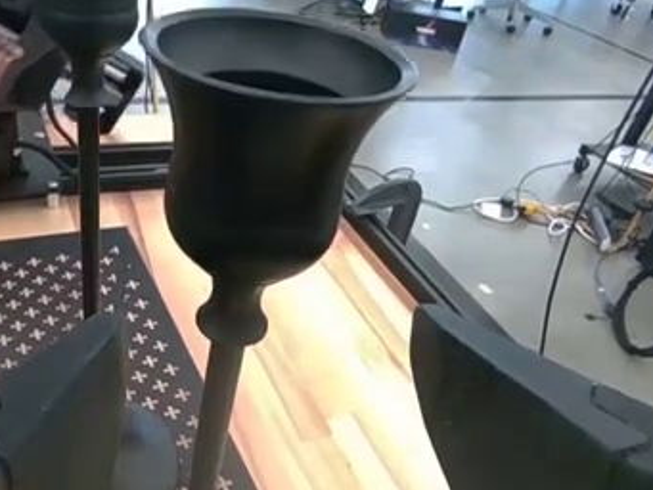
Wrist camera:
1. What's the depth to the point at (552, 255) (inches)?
97.5
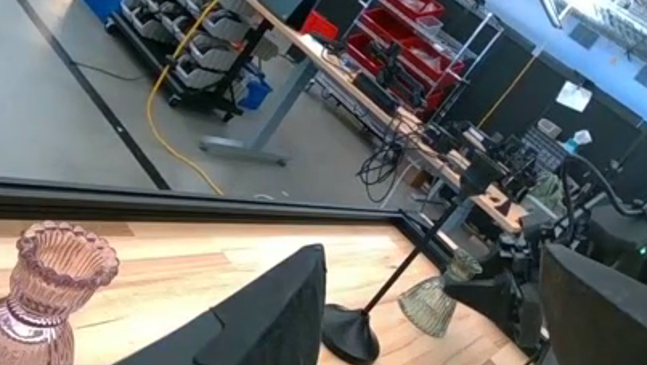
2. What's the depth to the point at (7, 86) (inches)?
88.6
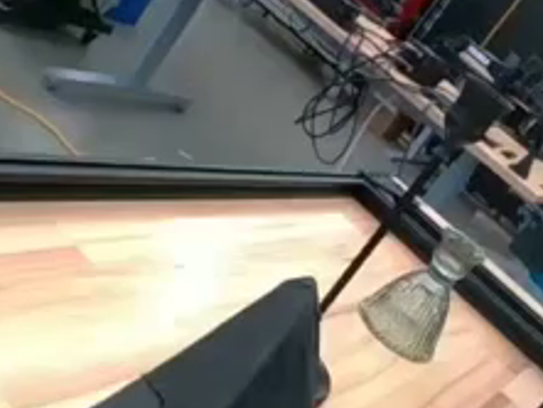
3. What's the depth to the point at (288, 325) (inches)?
3.6
